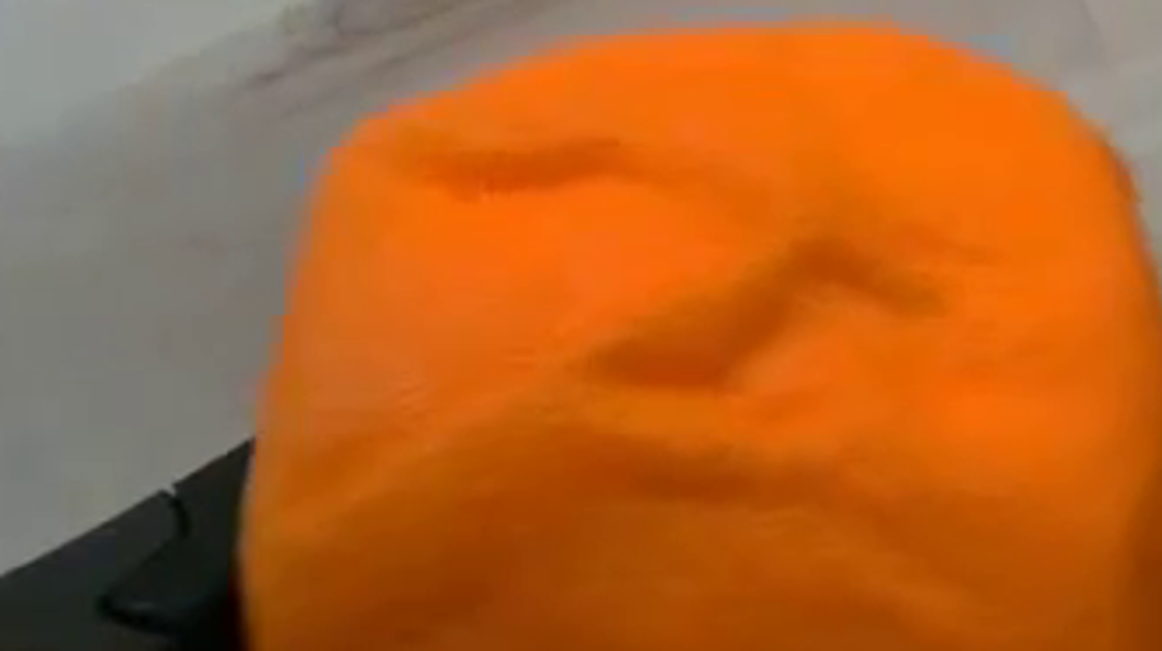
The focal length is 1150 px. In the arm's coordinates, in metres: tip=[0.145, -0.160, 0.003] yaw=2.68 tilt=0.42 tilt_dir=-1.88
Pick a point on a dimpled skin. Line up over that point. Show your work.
Dimpled skin: at (729, 428)
Spot straight below the gripper: (780, 403)
Offset right in the picture ≈ -0.004 m
Offset up in the picture ≈ 0.004 m
Picture right, in the arm's axes = (cos(yaw), sin(yaw)) = (cos(2.68), sin(2.68)) = (-0.895, 0.445)
Picture up, in the arm's axes = (-sin(yaw), cos(yaw)) = (-0.445, -0.895)
Move = offset right × picture right + offset up × picture up = -0.004 × (-0.895, 0.445) + 0.004 × (-0.445, -0.895) = (0.002, -0.005) m
New position = tip + move = (0.145, -0.160) + (0.002, -0.005) = (0.147, -0.165) m
Distance to move = √(0.002² + (-0.005)²) = 0.005 m
Lined up to begin with (within 0.02 m)? 0.005 < 0.02, so yes
